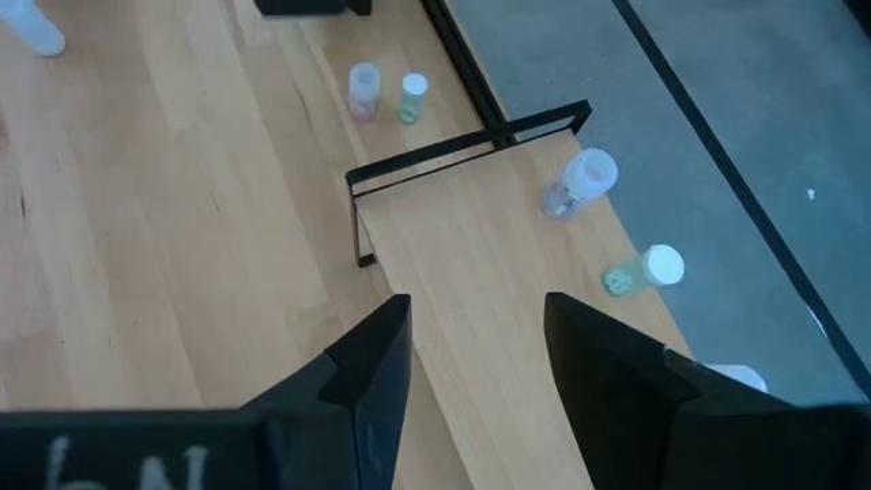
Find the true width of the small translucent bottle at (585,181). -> Around 3.0 cm.
